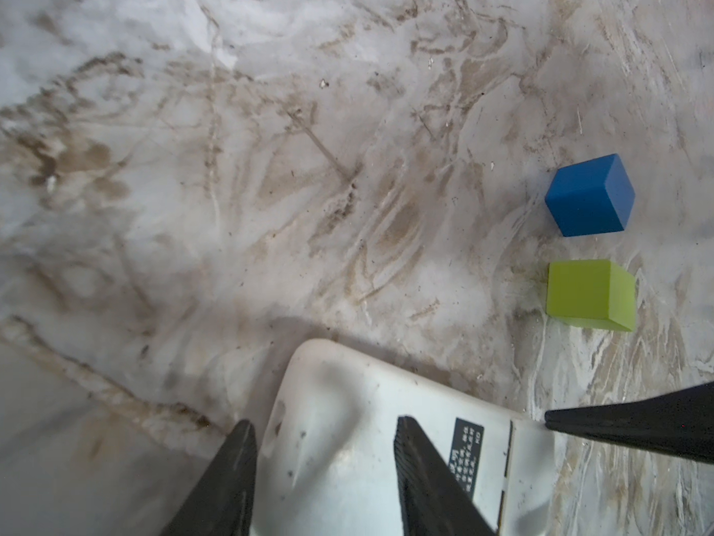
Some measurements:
- When the remote near (340, 475) and the blue cube near (590, 196) are slid together sideways, which edge of the blue cube near (590, 196) makes contact, left or right?
A: left
B: right
- A
- To drag a cursor across this photo from the remote near (340, 475) to the blue cube near (590, 196), which way would you move the mouse, right or left?
A: right
B: left
- A
- Would the green cube near (590, 294) sit on the left once the photo is rotated through 180 degrees?
A: yes
B: no
- A
- With only the camera's flash lighting them and equally reflective surfaces, which should I tell someone will look dimmer, the green cube near (590, 294) or the remote near (340, 475)?
A: the remote
B: the green cube
- B
- Sharing only one half of the picture, right or left, which half would mostly show the green cube near (590, 294)?
A: left
B: right
- B
